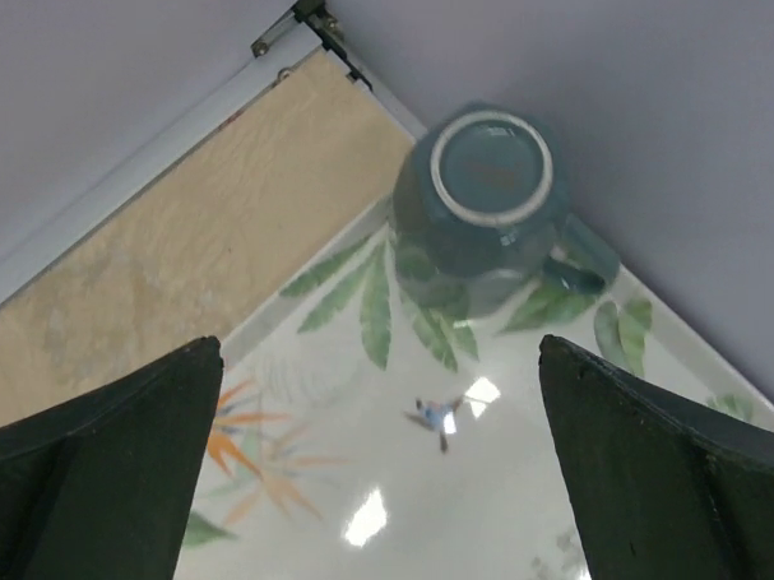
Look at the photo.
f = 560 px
(1) Describe the blue-grey faceted ceramic mug's position with the gripper's fingertips as the reference point: three values x, y, z in meters, camera axes x right, y down, z forward.
Solution: (0.040, -0.051, 0.065)
